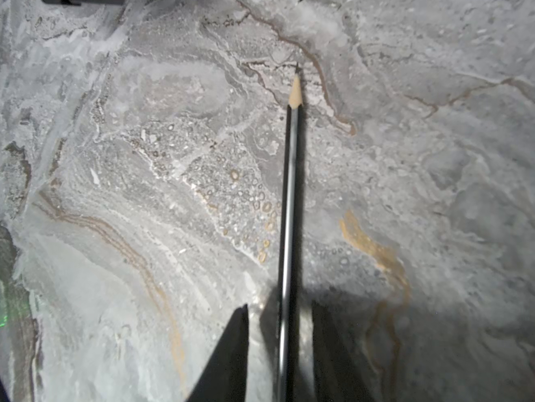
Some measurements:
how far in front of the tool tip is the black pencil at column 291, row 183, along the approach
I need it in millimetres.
29 mm
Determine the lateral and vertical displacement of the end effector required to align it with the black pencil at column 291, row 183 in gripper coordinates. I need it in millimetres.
2 mm to the right and 36 mm up
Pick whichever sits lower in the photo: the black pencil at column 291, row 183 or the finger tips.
The finger tips
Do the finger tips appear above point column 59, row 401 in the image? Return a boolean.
True
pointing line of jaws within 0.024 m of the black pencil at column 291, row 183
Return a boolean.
False
